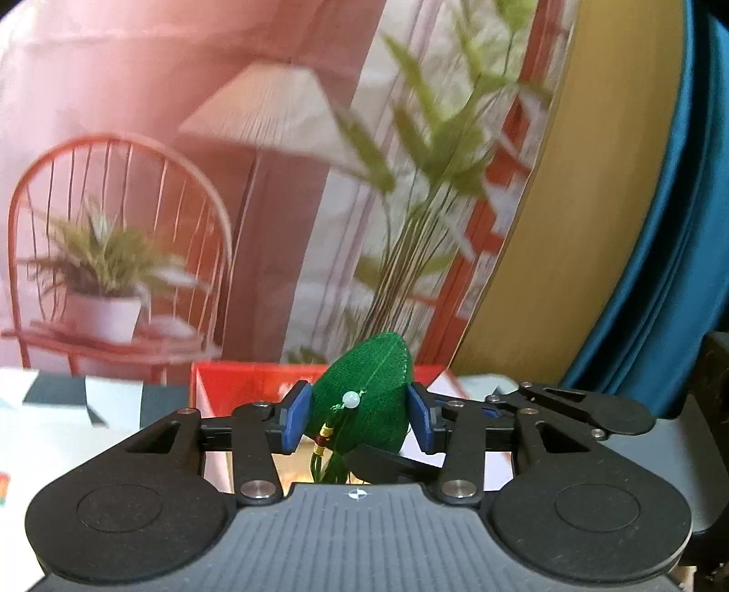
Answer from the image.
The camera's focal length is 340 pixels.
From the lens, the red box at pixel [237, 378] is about 31.9 cm away.
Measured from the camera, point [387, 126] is 45.3 cm away.
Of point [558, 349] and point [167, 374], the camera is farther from point [558, 349].
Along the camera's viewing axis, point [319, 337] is 60.1 cm out.
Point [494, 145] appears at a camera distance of 51.6 cm.
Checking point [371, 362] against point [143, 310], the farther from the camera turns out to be point [143, 310].
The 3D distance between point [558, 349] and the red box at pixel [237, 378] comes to 70.8 cm.
